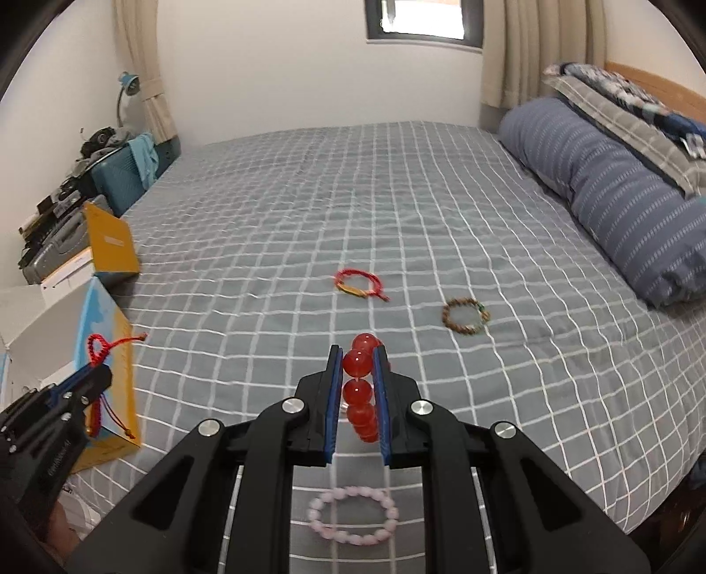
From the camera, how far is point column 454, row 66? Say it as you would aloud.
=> eighty centimetres
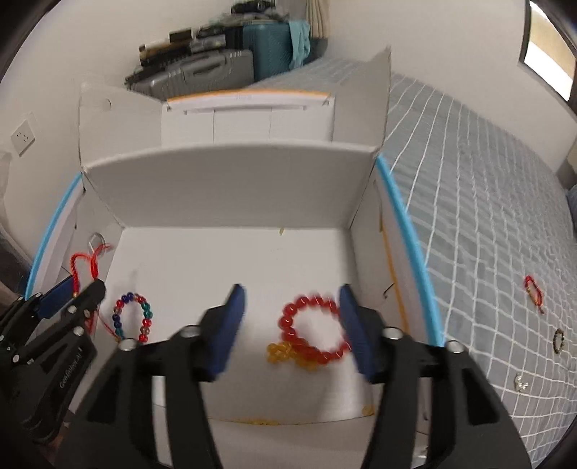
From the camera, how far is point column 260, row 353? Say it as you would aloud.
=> nineteen centimetres
